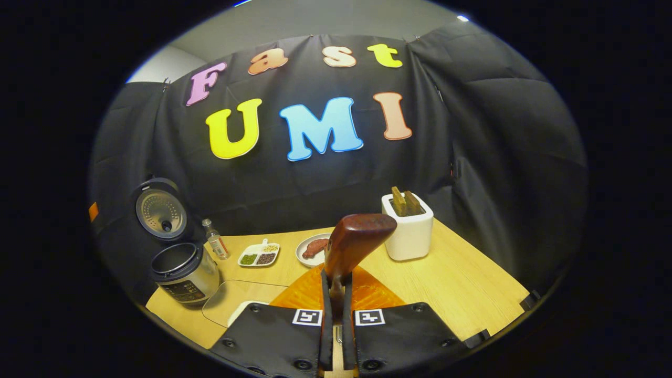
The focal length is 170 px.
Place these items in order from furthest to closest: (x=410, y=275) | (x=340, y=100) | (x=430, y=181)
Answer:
1. (x=430, y=181)
2. (x=340, y=100)
3. (x=410, y=275)

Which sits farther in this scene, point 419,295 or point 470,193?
point 470,193

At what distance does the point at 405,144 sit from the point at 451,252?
0.692 m

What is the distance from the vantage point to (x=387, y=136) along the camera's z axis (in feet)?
2.744

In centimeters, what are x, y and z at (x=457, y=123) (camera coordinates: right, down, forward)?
(72.4, -47.2, 73.0)

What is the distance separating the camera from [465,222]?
792mm

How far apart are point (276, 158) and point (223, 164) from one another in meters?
0.324

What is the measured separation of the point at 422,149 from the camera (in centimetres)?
86.0

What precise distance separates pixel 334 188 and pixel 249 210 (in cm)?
50.8

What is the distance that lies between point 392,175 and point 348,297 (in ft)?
2.873

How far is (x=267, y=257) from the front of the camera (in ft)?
1.815

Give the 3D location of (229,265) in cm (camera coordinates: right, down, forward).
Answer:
(-43.8, 34.0, 51.1)

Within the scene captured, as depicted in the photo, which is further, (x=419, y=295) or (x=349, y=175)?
(x=349, y=175)

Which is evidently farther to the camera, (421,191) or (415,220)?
(421,191)

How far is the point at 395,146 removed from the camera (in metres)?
0.847

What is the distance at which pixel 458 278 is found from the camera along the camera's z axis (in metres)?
0.286

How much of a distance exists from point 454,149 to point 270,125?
111.3 cm

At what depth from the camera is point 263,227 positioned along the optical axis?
2.924 feet

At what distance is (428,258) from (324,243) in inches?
14.54

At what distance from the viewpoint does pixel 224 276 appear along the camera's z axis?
1.436ft

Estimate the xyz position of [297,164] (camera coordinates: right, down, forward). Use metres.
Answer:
(-0.203, -0.158, 0.827)

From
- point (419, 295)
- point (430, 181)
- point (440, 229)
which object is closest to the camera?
point (419, 295)

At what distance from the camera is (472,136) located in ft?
2.119
